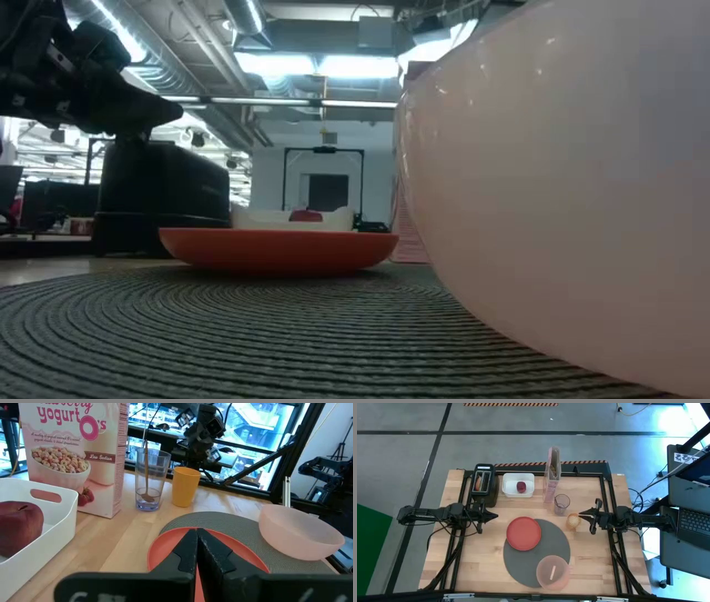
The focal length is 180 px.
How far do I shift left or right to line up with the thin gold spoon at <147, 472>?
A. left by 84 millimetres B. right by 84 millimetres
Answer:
A. left by 84 millimetres
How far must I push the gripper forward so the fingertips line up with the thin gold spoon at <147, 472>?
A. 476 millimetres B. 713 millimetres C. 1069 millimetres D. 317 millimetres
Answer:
D. 317 millimetres
